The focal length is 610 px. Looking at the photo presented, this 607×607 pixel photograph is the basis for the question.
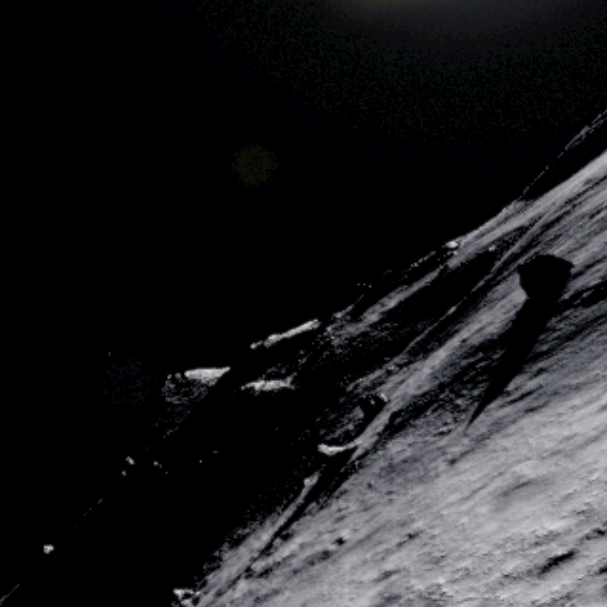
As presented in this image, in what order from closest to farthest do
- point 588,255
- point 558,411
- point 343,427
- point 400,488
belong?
1. point 558,411
2. point 400,488
3. point 588,255
4. point 343,427

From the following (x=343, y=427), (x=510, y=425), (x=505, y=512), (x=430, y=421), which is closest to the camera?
(x=505, y=512)

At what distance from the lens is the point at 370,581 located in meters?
9.92

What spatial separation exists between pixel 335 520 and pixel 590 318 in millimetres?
7822

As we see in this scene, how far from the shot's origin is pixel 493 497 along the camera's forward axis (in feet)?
30.9

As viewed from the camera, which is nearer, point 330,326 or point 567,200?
point 567,200

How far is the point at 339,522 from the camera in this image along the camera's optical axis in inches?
622

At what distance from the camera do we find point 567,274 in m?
20.7

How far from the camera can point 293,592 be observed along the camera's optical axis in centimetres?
1283

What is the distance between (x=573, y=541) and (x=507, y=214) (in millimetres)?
56538

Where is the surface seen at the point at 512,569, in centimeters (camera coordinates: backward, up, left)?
(-677, -263, -200)

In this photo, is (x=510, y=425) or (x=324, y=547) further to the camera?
(x=324, y=547)

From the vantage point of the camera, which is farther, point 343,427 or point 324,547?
point 343,427

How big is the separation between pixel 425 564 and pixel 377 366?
32.5 metres

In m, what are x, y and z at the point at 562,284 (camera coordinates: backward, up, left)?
(-20.31, 0.69, -7.68)

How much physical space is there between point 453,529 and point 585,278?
38.9 feet

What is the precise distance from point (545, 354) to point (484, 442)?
373cm

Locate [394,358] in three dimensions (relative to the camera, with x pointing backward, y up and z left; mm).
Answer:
(-39769, -3268, -5297)

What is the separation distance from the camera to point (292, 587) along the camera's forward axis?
44.0ft

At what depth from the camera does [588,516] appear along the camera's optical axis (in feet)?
22.0

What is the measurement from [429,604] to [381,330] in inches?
1583

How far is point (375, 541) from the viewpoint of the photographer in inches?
470

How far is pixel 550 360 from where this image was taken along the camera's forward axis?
14.9 m
